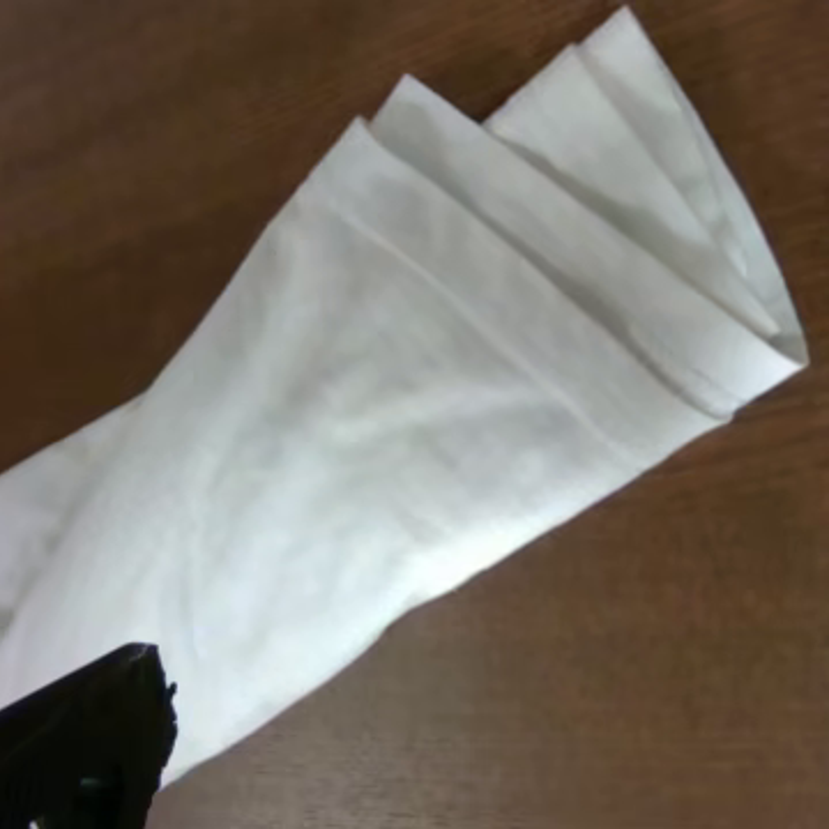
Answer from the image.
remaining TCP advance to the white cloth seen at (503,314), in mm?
~110 millimeters
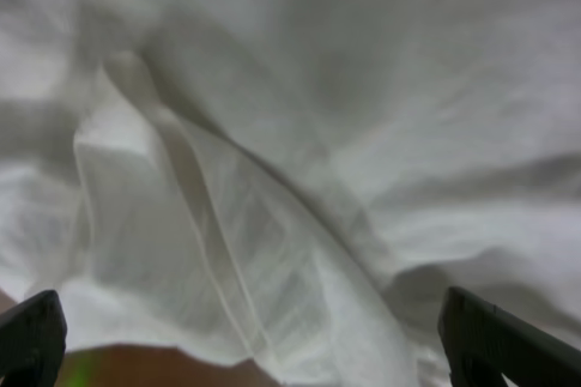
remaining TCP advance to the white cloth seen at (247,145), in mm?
~39 millimeters
